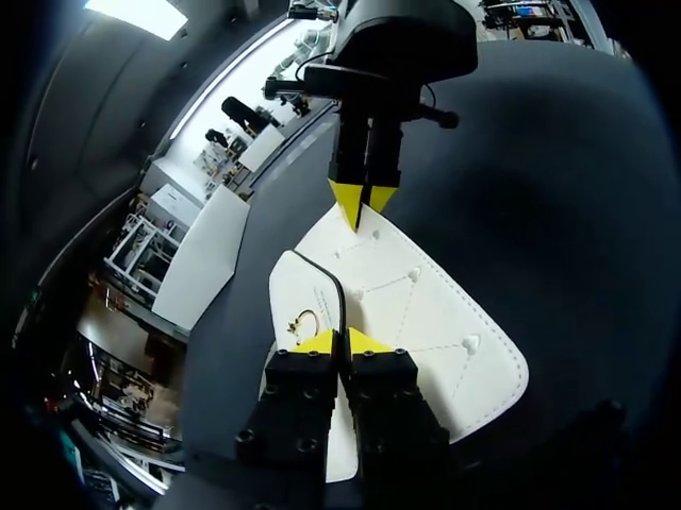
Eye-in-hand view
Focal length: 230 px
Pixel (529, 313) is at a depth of 4 in.
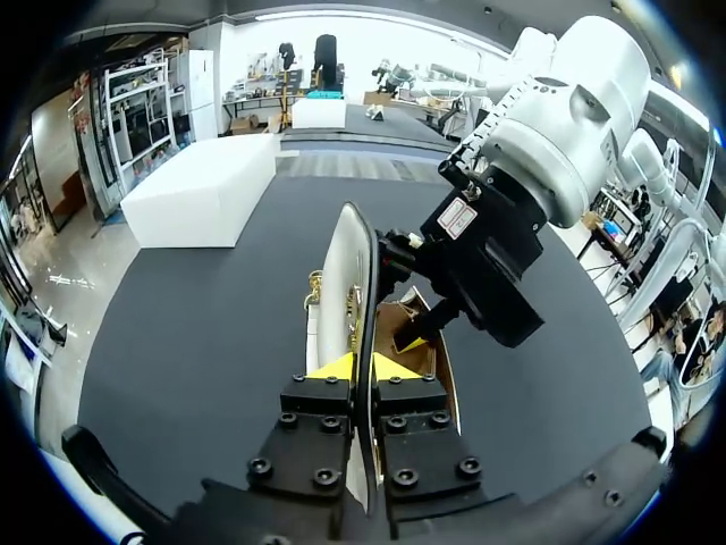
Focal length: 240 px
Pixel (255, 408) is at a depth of 10 in.
